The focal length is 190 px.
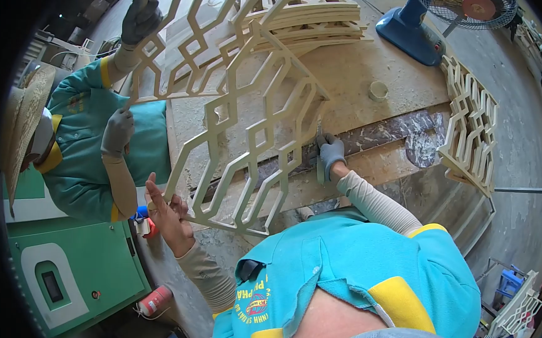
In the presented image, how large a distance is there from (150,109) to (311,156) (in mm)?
616

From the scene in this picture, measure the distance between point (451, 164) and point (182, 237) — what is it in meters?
0.707

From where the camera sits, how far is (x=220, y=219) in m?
0.580

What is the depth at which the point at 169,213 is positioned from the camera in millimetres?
289

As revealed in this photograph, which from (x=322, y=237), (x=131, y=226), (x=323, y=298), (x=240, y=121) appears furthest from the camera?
(x=131, y=226)

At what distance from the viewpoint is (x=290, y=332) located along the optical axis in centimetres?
14.2

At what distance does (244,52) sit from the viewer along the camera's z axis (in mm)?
331

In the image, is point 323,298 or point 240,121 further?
point 240,121

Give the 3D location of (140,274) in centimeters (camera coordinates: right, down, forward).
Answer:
(-132.7, 99.3, 134.3)

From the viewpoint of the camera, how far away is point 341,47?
1.720ft

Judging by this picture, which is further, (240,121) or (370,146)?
(240,121)

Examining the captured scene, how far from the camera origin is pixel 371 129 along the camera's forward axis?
504 millimetres

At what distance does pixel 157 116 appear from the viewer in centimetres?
63.2

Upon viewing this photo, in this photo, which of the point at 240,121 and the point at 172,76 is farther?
the point at 240,121

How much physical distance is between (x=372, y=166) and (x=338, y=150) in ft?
0.483

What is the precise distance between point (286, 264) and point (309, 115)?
1.431 ft

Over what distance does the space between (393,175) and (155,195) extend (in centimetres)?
58.1

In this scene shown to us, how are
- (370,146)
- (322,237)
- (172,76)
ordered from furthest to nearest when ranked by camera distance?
1. (370,146)
2. (172,76)
3. (322,237)

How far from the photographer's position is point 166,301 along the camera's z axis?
142.0 centimetres

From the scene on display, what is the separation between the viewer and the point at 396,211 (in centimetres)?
33.6

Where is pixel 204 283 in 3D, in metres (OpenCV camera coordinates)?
(-0.137, 0.219, 0.310)

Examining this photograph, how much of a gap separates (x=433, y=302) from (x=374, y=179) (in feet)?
1.325

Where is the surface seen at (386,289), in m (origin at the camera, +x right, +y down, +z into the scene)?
(0.104, 0.112, 0.127)
